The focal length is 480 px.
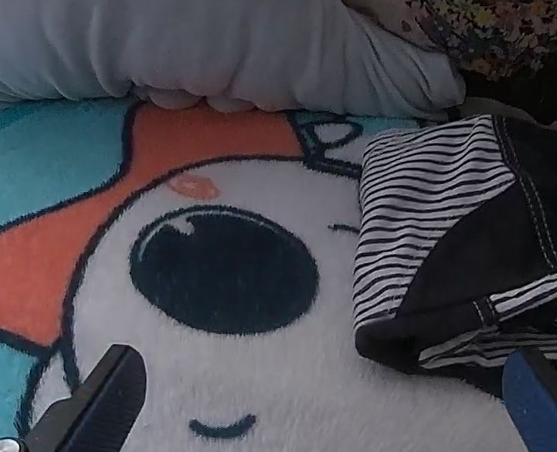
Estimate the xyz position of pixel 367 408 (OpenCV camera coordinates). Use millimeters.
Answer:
(37, 78, 190)

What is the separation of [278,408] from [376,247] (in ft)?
0.295

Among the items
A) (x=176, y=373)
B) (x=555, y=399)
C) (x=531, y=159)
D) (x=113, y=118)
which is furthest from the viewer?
(x=113, y=118)

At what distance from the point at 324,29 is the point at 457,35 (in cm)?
9.5

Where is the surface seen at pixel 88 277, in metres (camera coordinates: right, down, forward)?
(-0.103, 0.028, 0.241)

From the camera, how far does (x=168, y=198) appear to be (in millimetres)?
296

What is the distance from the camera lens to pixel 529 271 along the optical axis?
19.1 cm

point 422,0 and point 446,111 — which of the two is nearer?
point 422,0

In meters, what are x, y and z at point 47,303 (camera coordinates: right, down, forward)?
(-0.121, 0.040, 0.225)

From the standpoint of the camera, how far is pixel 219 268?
252 mm

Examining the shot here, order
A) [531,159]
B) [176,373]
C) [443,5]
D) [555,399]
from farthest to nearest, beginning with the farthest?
[443,5]
[531,159]
[176,373]
[555,399]

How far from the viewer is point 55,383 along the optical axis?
19.3 cm

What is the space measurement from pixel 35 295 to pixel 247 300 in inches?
4.53

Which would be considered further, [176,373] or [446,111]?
[446,111]

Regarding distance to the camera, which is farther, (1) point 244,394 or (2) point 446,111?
(2) point 446,111

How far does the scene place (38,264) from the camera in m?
0.245

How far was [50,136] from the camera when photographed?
34.3 centimetres

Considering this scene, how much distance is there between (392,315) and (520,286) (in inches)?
2.31

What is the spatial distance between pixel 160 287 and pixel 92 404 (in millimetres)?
154

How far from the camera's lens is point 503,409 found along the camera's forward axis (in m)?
0.185

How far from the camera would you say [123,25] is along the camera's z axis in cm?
29.6

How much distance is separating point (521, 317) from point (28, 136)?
1.195 feet

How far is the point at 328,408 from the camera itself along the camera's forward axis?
191 mm
